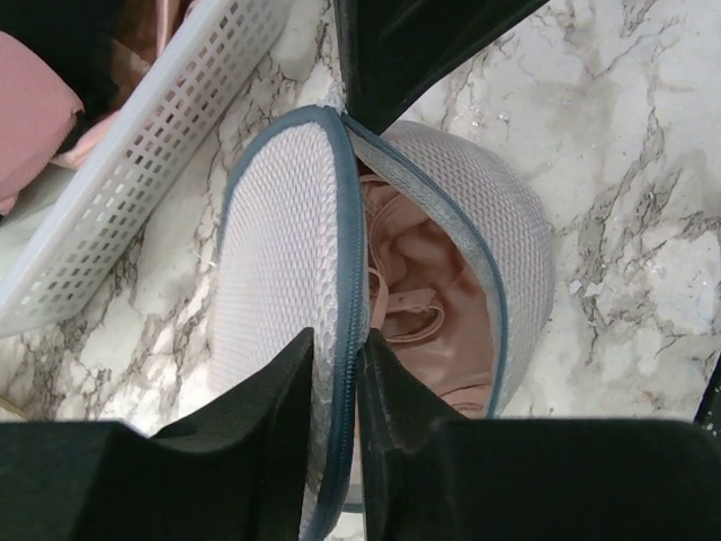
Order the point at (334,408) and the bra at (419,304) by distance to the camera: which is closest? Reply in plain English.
Out of the point at (334,408) and the bra at (419,304), closest to the camera is the point at (334,408).
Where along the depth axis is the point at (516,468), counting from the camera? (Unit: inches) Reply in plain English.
The point at (516,468) sits 1.3in from the camera.
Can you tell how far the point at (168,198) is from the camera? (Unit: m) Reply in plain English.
The range from the camera to the point at (168,198) is 0.361m.
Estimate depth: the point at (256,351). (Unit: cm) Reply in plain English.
From the viewpoint of this photo, the point at (256,351) is 17.0cm away.
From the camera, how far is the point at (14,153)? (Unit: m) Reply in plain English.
Measured from the camera, the point at (14,153) is 0.318m away.
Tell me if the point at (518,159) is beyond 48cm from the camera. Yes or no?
no
